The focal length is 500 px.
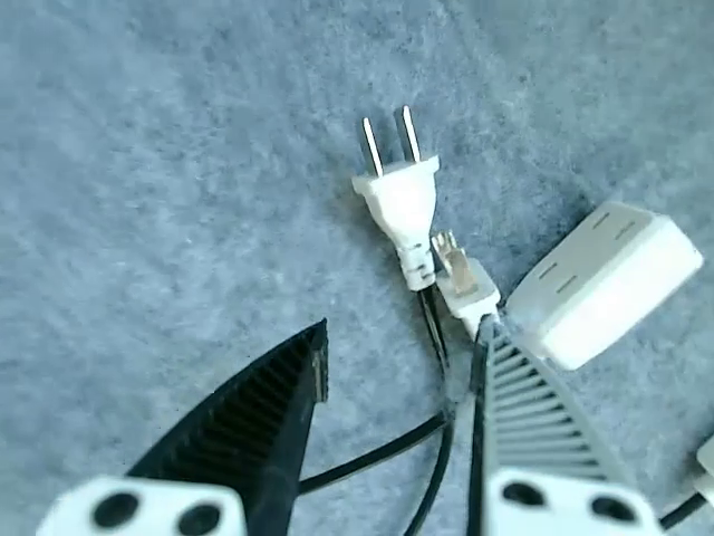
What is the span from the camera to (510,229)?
159 millimetres

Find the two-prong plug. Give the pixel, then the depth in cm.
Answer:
(401,197), 14.4 cm

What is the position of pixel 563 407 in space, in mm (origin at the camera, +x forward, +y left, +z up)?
(96, -39, -26)

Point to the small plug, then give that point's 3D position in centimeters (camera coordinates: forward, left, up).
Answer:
(462, 284), at (15.5, -3.2, -0.5)

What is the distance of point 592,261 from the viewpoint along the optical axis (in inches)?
5.60

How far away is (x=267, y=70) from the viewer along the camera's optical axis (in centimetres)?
14.0

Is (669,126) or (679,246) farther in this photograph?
(669,126)

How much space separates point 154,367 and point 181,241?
4.2 cm

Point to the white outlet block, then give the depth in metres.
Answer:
(602, 284), 0.136 metres

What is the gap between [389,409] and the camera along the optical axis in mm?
171

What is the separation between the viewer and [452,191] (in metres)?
0.154

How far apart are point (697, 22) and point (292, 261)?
141 millimetres

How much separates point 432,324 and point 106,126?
4.41 inches

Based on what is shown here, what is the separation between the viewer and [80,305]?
151 mm

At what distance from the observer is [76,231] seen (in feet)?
0.476

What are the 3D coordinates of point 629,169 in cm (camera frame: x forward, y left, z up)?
(15.8, -8.5, 3.1)

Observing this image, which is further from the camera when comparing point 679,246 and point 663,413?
point 663,413

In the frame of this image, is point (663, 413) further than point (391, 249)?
Yes

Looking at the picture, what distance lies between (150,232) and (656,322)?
16.7cm

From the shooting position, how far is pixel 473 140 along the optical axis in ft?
0.495
